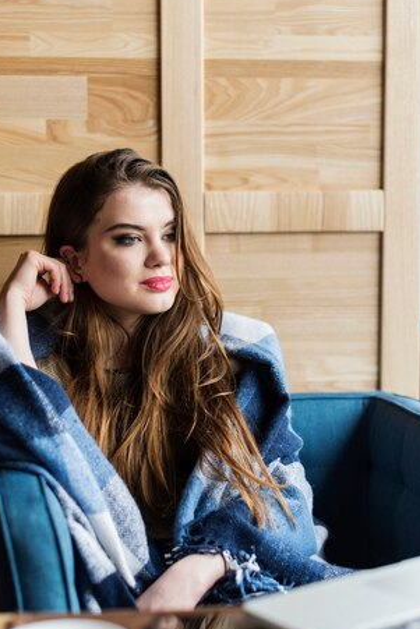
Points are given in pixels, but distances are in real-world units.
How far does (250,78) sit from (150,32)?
0.22 meters

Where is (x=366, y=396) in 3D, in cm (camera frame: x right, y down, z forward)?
(32, 17, 228)

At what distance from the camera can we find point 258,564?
6.20 ft

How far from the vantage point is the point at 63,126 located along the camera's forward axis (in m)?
2.28

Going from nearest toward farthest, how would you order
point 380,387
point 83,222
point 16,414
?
point 16,414, point 83,222, point 380,387

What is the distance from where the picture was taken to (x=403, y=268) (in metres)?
2.40

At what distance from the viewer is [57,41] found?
7.42 ft

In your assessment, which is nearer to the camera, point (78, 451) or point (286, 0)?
point (78, 451)

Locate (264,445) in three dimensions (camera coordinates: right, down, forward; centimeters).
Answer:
(10, 23, 199)

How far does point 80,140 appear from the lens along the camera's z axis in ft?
7.50

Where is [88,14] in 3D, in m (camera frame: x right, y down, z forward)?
(-0.24, -0.60, 2.26)

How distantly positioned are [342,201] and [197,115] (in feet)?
1.15

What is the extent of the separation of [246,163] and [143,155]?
0.70ft

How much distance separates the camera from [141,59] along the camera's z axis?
2.29 m

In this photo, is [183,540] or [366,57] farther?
[366,57]

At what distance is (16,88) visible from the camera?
2.26 meters

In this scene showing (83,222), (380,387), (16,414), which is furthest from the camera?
(380,387)

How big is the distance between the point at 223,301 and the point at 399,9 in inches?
28.0

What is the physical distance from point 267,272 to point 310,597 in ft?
4.37

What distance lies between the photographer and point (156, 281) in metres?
2.00

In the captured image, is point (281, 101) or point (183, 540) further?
point (281, 101)

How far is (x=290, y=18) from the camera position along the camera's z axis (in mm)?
2326

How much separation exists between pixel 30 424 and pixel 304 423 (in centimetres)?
72
